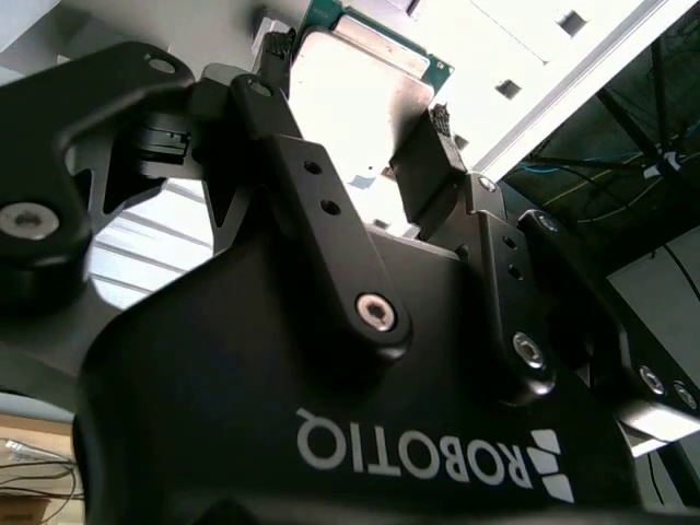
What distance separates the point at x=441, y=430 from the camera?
Roughly 7.0 cm.
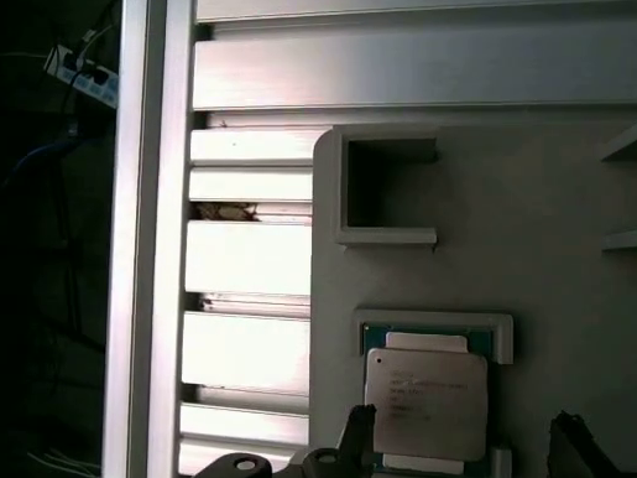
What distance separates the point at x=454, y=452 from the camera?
Roughly 16.6 cm.
